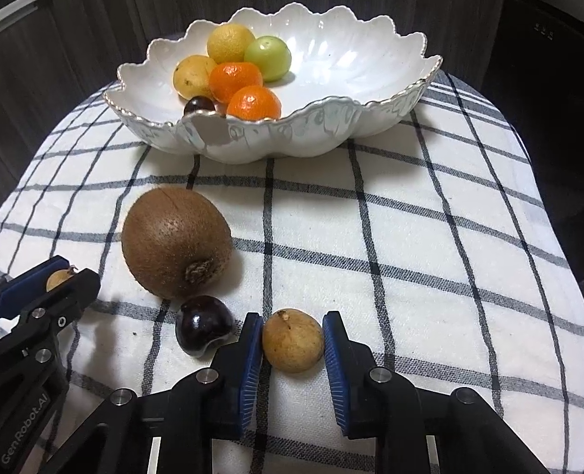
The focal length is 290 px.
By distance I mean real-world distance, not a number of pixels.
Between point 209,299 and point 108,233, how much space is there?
0.369ft

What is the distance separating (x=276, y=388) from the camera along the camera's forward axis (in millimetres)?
121

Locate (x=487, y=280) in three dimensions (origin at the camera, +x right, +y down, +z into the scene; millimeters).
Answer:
(117, 25, 144)

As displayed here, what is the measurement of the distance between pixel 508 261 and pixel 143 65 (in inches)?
14.06

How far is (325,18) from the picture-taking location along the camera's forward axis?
0.905 feet

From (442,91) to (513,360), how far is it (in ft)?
0.935

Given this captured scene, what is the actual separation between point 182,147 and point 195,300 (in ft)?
0.316

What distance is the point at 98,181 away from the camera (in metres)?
0.214

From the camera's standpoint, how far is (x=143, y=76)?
0.228 m

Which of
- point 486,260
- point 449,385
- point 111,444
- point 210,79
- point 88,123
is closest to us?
point 111,444

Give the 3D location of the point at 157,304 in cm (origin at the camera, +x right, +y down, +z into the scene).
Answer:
(-7.5, 3.8, 14.8)

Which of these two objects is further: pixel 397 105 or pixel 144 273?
pixel 397 105

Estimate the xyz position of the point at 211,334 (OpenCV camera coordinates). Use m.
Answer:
(-0.036, 0.043, 0.119)

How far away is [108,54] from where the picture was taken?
68.7cm

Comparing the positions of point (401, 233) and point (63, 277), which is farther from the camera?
point (401, 233)

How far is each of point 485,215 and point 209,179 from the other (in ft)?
0.659

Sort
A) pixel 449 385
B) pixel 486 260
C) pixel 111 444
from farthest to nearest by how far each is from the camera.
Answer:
pixel 486 260
pixel 449 385
pixel 111 444

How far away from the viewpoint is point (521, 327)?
12.4 centimetres

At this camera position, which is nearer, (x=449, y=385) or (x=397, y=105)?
(x=449, y=385)

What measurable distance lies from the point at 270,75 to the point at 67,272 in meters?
0.242

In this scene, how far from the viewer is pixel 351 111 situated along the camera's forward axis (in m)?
0.136

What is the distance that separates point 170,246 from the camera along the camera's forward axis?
0.118m

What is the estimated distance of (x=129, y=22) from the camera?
0.599 meters
